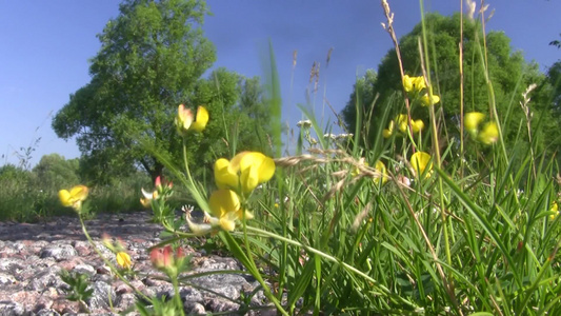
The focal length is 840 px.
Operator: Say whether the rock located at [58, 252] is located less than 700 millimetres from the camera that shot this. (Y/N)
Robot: N
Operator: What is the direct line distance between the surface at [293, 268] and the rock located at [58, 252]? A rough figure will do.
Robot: Taking depth into account, the surface at [293, 268] and the rock located at [58, 252] are 460 millimetres apart.
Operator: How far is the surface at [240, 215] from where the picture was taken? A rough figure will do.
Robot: The surface at [240, 215] appears at a camera distance of 441 millimetres.
